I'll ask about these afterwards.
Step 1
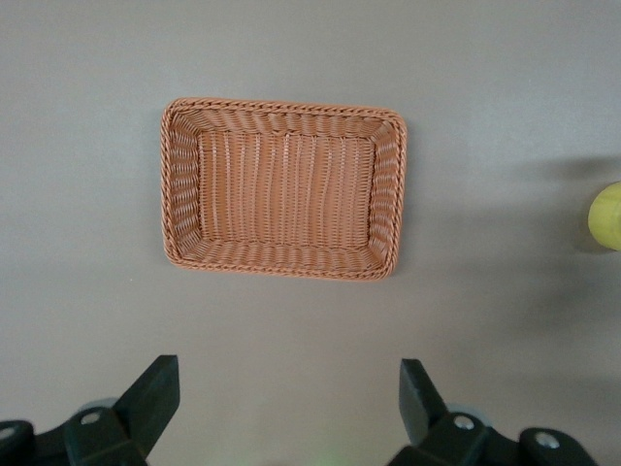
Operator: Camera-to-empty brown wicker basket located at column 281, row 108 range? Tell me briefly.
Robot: The depth is 52 cm.
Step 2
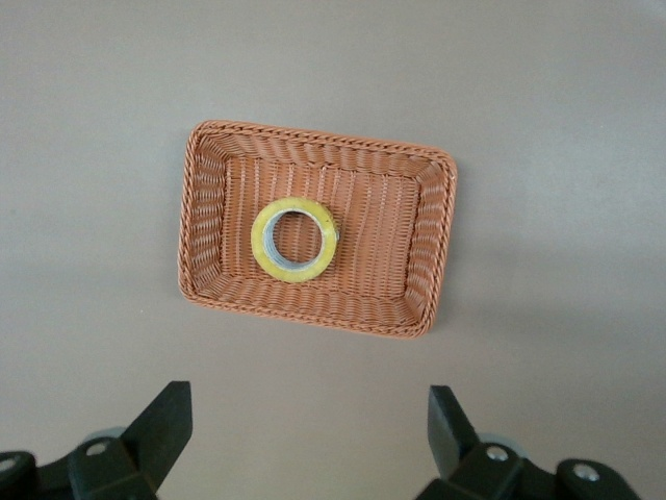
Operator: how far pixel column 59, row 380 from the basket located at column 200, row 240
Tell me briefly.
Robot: That's roughly 35 cm.
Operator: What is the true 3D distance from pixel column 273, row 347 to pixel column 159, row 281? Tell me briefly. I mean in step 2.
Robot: Looks like 20 cm.
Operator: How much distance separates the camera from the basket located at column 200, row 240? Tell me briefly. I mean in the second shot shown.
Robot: Close to 56 cm.
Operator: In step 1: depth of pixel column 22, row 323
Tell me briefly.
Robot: The camera is 65 cm from pixel column 22, row 323.
